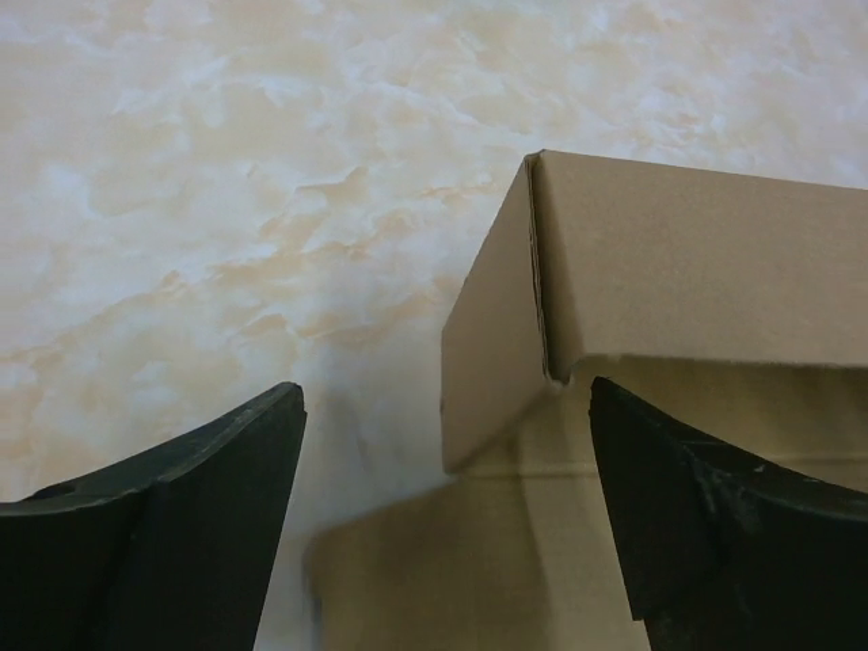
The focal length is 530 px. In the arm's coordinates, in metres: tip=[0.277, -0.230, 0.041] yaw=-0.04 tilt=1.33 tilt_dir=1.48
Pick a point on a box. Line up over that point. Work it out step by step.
Box: pixel (709, 290)
Where the gripper would land: (425, 422)
Error right in the image ≈ 0.035 m
Error up in the image ≈ -0.001 m
Image right, in the arm's axes = (cos(yaw), sin(yaw)) = (cos(-0.04), sin(-0.04)) = (0.999, -0.040)
Image up, in the arm's axes = (-sin(yaw), cos(yaw)) = (0.040, 0.999)
Move = error right * image right + error up * image up = 0.035 * (0.999, -0.040) + (-0.001) * (0.040, 0.999) = (0.035, -0.002) m
Target = tip + move = (0.277, -0.230) + (0.035, -0.002) = (0.312, -0.232) m
Distance to move = sqrt(0.035^2 + (-0.002)^2) = 0.035 m
Lined up before moving (within 0.02 m)? 0.035 >= 0.02, so no
